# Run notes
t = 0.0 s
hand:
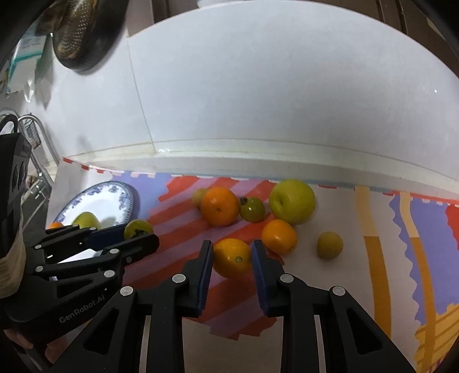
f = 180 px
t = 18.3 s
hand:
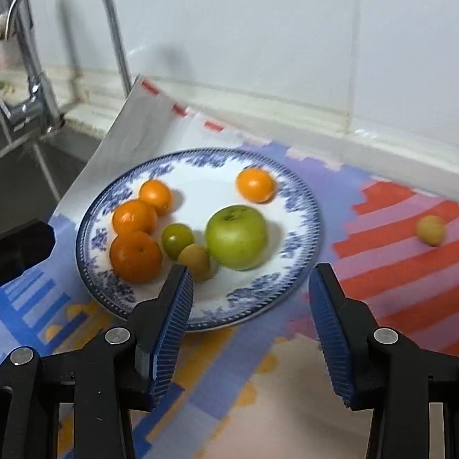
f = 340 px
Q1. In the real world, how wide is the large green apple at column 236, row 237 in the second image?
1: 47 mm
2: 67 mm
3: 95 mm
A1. 1

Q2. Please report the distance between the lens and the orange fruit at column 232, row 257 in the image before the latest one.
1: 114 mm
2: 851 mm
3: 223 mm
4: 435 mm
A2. 1

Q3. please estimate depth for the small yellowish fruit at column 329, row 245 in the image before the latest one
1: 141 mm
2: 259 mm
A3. 1

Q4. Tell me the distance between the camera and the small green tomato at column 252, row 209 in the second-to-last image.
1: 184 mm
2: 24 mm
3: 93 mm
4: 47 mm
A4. 1

